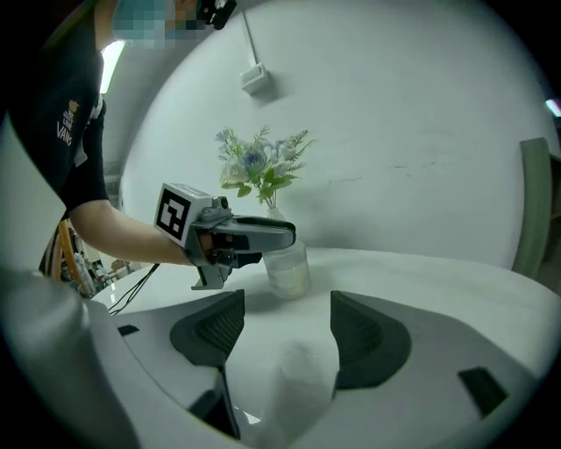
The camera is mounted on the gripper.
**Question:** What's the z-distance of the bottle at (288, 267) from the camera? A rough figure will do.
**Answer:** Estimated at 19 cm.

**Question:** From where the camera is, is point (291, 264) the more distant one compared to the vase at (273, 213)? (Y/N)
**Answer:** N

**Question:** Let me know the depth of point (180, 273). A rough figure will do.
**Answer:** Roughly 43 cm from the viewpoint.

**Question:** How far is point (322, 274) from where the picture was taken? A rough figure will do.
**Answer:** 27 cm or so.

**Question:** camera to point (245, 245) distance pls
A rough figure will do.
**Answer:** About 16 cm from the camera.

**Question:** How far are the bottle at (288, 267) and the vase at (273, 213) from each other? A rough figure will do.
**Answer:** Somewhere around 20 cm.

